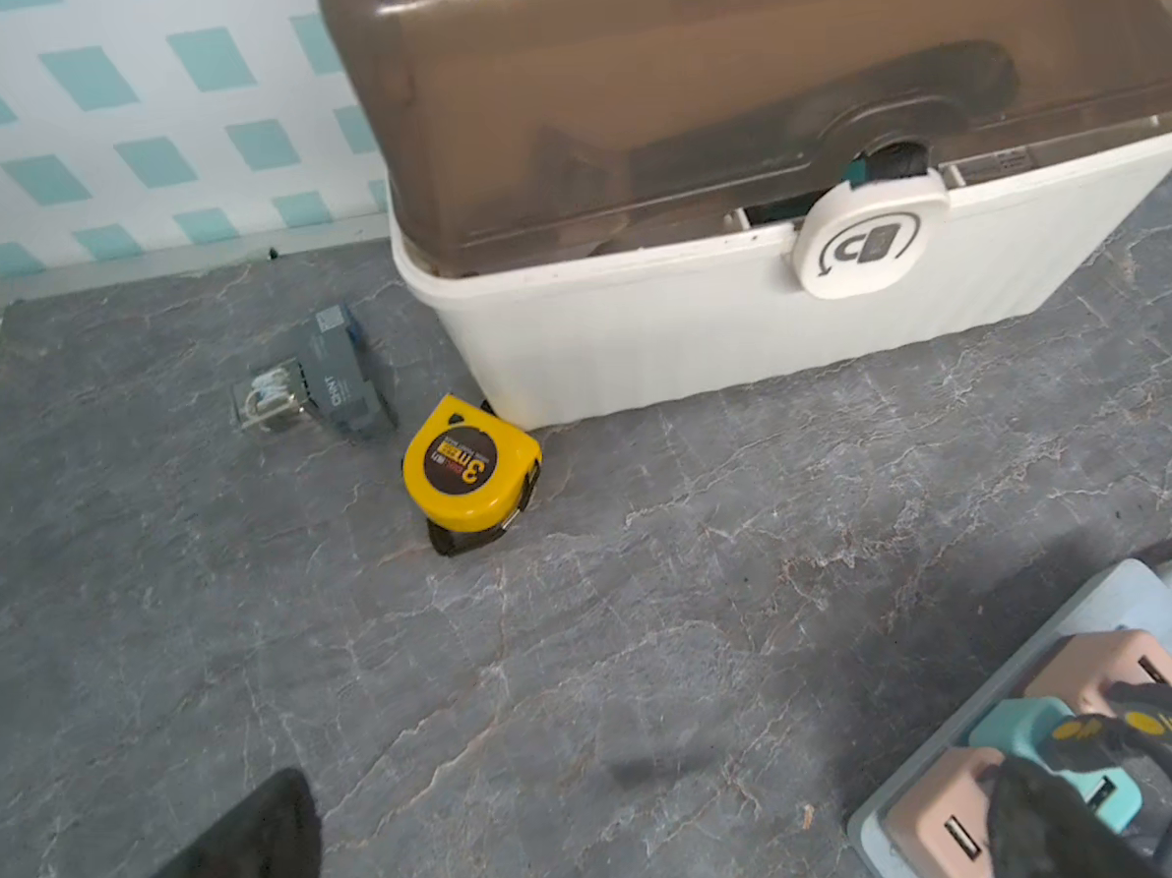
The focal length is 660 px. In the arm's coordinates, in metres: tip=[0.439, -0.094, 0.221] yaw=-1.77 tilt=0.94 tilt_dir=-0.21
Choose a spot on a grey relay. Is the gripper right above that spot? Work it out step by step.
Grey relay: pixel (315, 378)
Where the gripper would land: (644, 800)
Offset right in the image ≈ -0.168 m
Offset up in the image ≈ 0.182 m
Image right, in the arm's axes = (cos(yaw), sin(yaw)) = (cos(-1.77), sin(-1.77)) = (-0.198, -0.980)
Image up, in the arm's axes = (-sin(yaw), cos(yaw)) = (0.980, -0.198)
Move = offset right × image right + offset up × image up = -0.168 × (-0.198, -0.980) + 0.182 × (0.980, -0.198) = (0.212, 0.129) m
New position = tip + move = (0.439, -0.094) + (0.212, 0.129) = (0.651, 0.035) m
Length of the move = √(0.212² + 0.129²) = 0.248 m
Lined up (within 0.02 m)? 0.248 ≥ 0.02, so no
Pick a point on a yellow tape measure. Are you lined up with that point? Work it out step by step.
Yellow tape measure: pixel (469, 468)
Where the gripper would land: (644, 800)
Offset right in the image ≈ -0.082 m
Offset up in the image ≈ 0.133 m
Image right, in the arm's axes = (cos(yaw), sin(yaw)) = (cos(-1.77), sin(-1.77)) = (-0.198, -0.980)
Image up, in the arm's axes = (-sin(yaw), cos(yaw)) = (0.980, -0.198)
Move = offset right × image right + offset up × image up = -0.082 × (-0.198, -0.980) + 0.133 × (0.980, -0.198) = (0.147, 0.054) m
New position = tip + move = (0.439, -0.094) + (0.147, 0.054) = (0.586, -0.040) m
Length of the move = √(0.147² + 0.054²) = 0.157 m
Lined up (within 0.02 m)? 0.157 ≥ 0.02, so no
